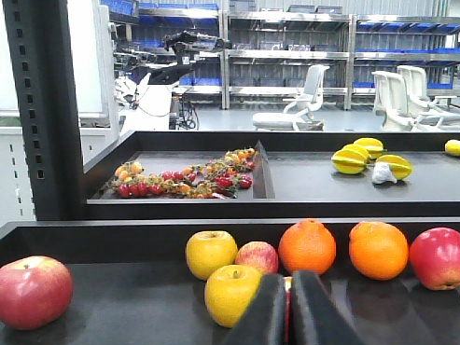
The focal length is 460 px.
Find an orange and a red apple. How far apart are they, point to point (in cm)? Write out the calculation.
Orange: at (378, 245), depth ≈ 69.9 cm
Red apple: at (440, 254), depth ≈ 67.3 cm
Gap across the image ≈ 8.6 cm
Depth gap = 69.9 - 67.3 = 2.6 cm
Total distance = √(gap across the image² + depth gap²) = √(8.6² + 2.6²) = 9.0 cm
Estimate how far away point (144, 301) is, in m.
0.661
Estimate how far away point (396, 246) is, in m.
0.701
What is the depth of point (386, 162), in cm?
123.6
